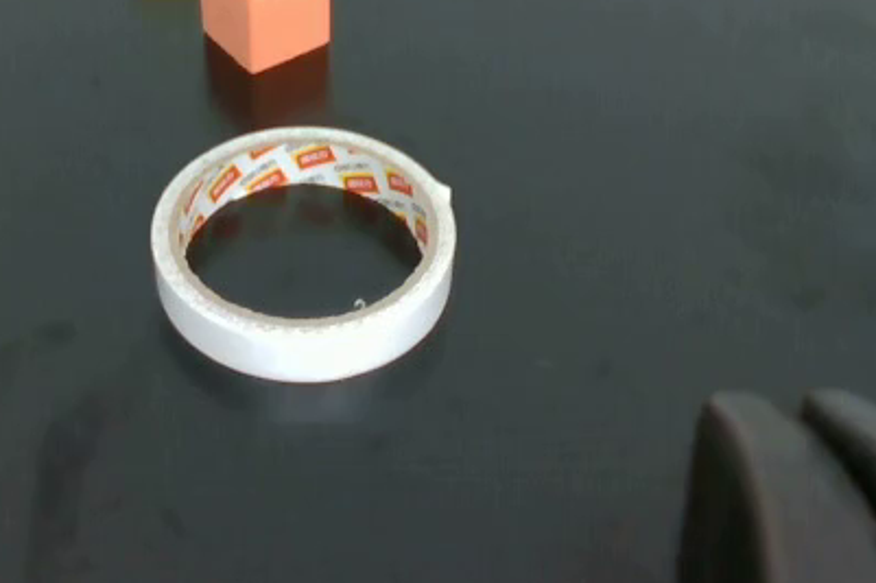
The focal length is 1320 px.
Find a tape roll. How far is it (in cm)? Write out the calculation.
Location: (261, 346)
Edge pixels: (154, 254), (453, 254)
Size in pixels = 453 - 154 = 299 px
Actual size: about 8.8 cm
Depth = focal length * actual size / size in pixels = 1320 * 8.8 / 299 = 38.8 cm
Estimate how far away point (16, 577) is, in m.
0.337
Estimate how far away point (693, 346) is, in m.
0.386
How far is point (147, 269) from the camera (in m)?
0.418
